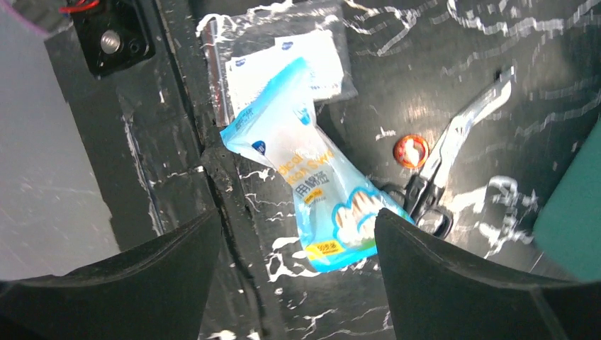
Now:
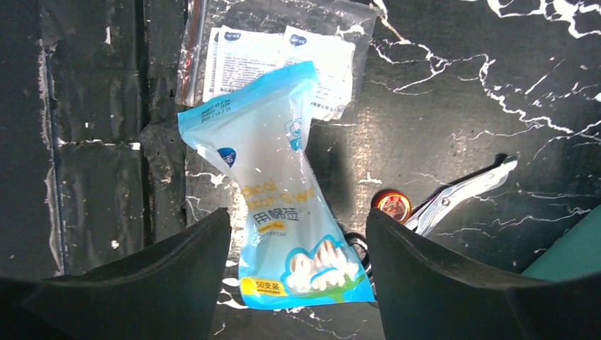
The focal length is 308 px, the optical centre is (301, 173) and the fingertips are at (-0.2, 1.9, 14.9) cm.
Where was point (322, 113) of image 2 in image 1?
[323, 92]
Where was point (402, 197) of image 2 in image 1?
[418, 139]
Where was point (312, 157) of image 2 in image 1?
[329, 131]
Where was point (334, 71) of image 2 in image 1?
[322, 57]
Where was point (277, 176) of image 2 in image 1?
[299, 148]
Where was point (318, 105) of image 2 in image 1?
[317, 87]
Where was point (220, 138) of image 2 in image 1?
[251, 136]
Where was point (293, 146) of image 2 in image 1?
[304, 122]
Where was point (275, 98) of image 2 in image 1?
[281, 93]
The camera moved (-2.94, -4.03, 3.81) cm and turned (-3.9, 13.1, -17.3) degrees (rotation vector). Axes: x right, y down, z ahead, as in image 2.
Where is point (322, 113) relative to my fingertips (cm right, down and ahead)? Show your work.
Match in image 1: (323, 92)
Lens distortion: small
With the camera's turn undone = (323, 92) rotated by (3.9, -13.1, 17.3) degrees = (280, 69)
Disparity in y = 69 − 113 = -44 px
Pixels from centre = 69 − 173 = -104 px
Depth = (focal length × move down − pixels from centre × move ahead) ÷ disparity = (308 × (-4.03) − (-104) × 3.81) ÷ (-44) = (-1241.24 − (-396.24)) ÷ (-44) = -845 ÷ (-44) = 19.2 cm
Right of the camera = (x − centre x) × depth ÷ focal length = (322 − 301) × 19.2 ÷ 308 = 1.3 cm
Down from the camera = (y − centre y) × depth ÷ focal length = (113 − 173) × 19.2 ÷ 308 = -3.7 cm
From the fingertips = (right, down, depth) − fingertips = (1.3, -3.7, 19.2) − (-0.2, 1.9, 14.9) = (1.5, -5.6, 4.3) cm
Between the fingers? no
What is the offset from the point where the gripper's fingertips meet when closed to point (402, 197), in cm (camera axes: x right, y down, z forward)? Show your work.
Match in image 1: (418, 139)
Lens distortion: small
With the camera's turn undone = (418, 139) rotated by (3.9, -13.1, 17.3) degrees = (352, 145)
Disparity in y = 145 − 197 = -52 px
Pixels from centre = 145 − 173 = -28 px
Depth = (focal length × move down − pixels from centre × move ahead) ÷ disparity = (308 × (-4.03) − (-28) × 3.81) ÷ (-52) = (-1241.24 − (-106.68)) ÷ (-52) = -1134.56 ÷ (-52) = 21.8 cm
Right of the camera = (x − centre x) × depth ÷ focal length = (402 − 301) × 21.8 ÷ 308 = 7.1 cm
Down from the camera = (y − centre y) × depth ÷ focal length = (197 − 173) × 21.8 ÷ 308 = 1.7 cm
From the fingertips = (right, down, depth) − fingertips = (7.1, 1.7, 21.8) − (-0.2, 1.9, 14.9) = (7.3, -0.2, 6.9) cm
Between the fingers? no
